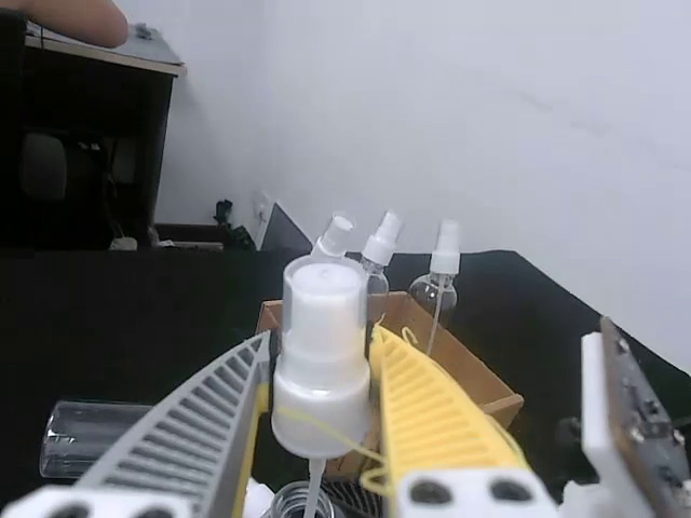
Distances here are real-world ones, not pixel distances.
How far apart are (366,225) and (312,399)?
992mm

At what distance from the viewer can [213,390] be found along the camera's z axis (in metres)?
0.10

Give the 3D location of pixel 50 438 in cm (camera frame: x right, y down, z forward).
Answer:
(-15.5, 10.2, 27.0)

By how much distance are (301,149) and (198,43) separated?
1.722ft

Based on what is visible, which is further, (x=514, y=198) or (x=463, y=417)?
(x=514, y=198)

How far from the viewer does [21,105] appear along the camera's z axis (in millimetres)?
652

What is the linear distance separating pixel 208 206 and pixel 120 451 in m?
1.75

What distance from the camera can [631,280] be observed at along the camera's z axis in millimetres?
648

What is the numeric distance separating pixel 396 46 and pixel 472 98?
0.24 metres

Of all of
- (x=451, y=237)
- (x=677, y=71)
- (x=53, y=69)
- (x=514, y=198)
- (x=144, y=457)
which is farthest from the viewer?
(x=53, y=69)

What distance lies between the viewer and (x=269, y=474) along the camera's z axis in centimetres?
32.2

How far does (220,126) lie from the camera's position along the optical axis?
1621mm

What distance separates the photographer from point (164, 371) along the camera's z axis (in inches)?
14.84

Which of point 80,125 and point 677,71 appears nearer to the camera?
point 677,71

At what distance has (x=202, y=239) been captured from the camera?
175.5 cm

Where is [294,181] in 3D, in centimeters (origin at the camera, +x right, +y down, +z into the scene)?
(-10.6, -20.1, 136.9)

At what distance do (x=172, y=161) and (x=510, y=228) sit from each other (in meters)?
1.23

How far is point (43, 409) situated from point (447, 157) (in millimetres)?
756

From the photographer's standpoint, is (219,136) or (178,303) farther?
(219,136)

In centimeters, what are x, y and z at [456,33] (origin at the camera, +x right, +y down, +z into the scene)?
(21.9, -38.8, 86.9)

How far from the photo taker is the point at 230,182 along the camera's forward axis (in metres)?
1.73

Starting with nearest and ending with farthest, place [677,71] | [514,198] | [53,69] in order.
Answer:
[677,71]
[514,198]
[53,69]

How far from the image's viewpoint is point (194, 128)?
5.308ft
